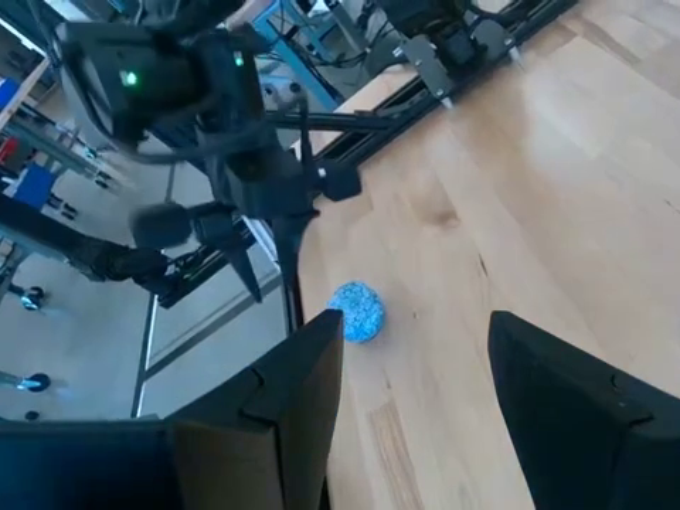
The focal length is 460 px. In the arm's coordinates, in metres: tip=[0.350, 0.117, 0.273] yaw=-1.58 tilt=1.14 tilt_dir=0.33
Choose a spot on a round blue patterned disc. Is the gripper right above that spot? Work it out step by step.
Round blue patterned disc: at (359, 313)
Going straight down, the gripper lands at: (658, 506)
Offset right in the image ≈ -0.215 m
Offset up in the image ≈ 0.197 m
Image right, in the arm's axes = (cos(yaw), sin(yaw)) = (cos(-1.58), sin(-1.58)) = (-0.009, -1.000)
Image up, in the arm's axes = (-sin(yaw), cos(yaw)) = (1.000, -0.009)
Move = offset right × image right + offset up × image up = -0.215 × (-0.009, -1.000) + 0.197 × (1.000, -0.009) = (0.199, 0.213) m
Target = tip + move = (0.350, 0.117) + (0.199, 0.213) = (0.549, 0.330) m
Distance to move = √(0.199² + 0.213²) = 0.291 m
Lined up (within 0.02 m)? 0.291 ≥ 0.02, so no
